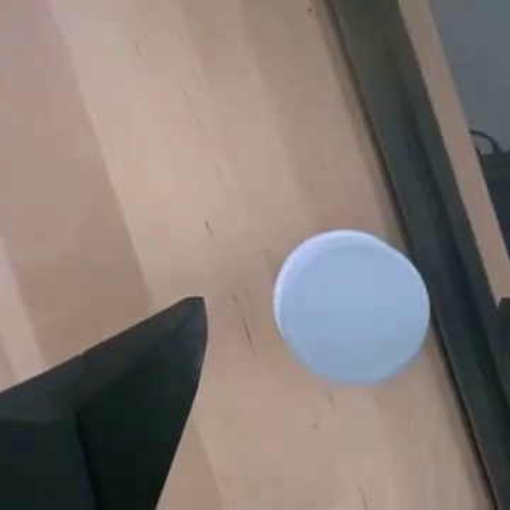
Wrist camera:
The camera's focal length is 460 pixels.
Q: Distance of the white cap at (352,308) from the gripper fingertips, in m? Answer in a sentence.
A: That's about 0.007 m.
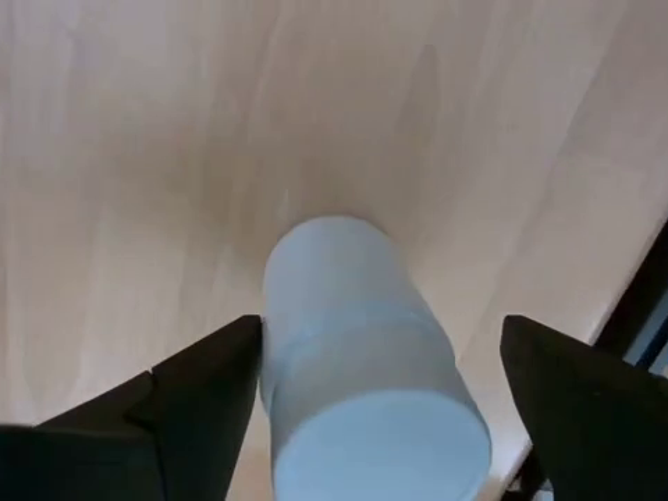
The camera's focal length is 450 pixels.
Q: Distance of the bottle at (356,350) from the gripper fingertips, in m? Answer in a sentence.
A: That's about 0.031 m.
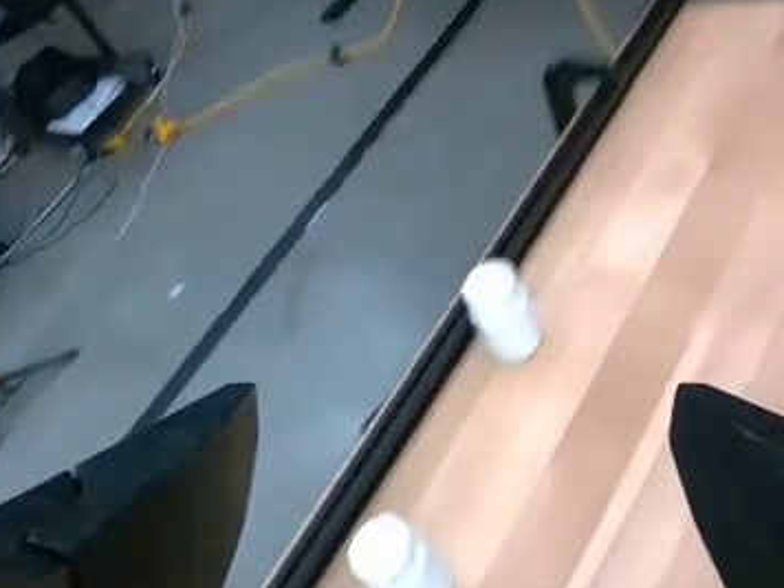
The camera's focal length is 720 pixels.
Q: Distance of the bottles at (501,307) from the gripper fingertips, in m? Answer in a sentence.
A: That's about 0.382 m.
